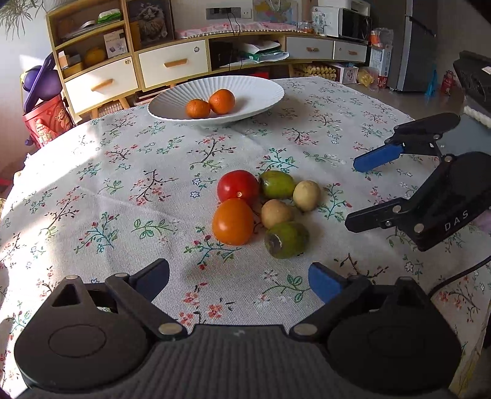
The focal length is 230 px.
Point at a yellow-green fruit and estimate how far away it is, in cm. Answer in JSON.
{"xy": [275, 212], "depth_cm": 17.4}
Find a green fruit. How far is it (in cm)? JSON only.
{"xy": [287, 238], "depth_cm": 15.3}
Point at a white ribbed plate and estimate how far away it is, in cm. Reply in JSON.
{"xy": [256, 94], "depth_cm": 34.6}
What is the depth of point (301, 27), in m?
1.191
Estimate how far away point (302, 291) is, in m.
0.145
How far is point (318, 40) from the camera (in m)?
1.213
